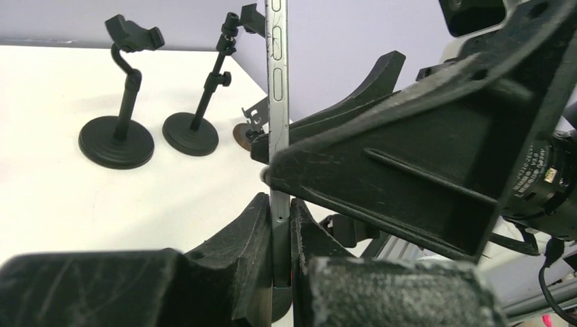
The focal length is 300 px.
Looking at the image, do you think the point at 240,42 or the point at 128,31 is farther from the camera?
the point at 240,42

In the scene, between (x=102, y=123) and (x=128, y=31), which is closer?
(x=128, y=31)

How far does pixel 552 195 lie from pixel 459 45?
99 mm

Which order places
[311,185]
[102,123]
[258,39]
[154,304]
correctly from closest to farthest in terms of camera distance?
[154,304] → [311,185] → [102,123] → [258,39]

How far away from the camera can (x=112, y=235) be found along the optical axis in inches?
16.01

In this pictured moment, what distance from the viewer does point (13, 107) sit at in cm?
44.9

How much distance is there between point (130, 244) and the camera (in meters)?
0.413

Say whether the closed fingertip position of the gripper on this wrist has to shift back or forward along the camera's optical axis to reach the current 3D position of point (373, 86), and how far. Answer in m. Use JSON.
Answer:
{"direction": "forward", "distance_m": 0.052}

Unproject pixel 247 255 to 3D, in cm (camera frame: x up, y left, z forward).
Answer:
(-2.2, 1.1, 7.5)

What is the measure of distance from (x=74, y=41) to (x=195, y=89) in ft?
0.835

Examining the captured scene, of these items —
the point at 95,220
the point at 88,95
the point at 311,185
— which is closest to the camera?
the point at 311,185

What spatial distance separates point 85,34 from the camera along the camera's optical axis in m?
0.611

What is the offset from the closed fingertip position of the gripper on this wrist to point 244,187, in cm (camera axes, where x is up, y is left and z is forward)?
(-2.5, 9.2, 44.9)

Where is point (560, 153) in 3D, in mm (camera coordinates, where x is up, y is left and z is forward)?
(7, -145, 158)

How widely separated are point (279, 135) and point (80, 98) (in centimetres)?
57.1

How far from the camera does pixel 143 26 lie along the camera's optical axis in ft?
2.251

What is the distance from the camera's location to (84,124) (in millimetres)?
495

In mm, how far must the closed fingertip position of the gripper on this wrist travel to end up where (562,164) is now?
151

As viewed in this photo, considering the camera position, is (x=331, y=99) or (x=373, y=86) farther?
(x=331, y=99)

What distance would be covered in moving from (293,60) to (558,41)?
0.810 meters

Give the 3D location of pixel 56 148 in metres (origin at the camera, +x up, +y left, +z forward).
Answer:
(0.029, 0.359, 0.444)

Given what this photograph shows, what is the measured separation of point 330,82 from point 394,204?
2.471ft

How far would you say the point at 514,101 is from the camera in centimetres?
10.0

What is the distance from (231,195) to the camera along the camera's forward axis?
22.37 inches

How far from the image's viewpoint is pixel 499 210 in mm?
102

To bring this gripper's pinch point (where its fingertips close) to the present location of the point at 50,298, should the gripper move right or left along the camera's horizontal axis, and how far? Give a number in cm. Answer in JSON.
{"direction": "left", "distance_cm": 2.1}

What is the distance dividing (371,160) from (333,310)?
80 mm
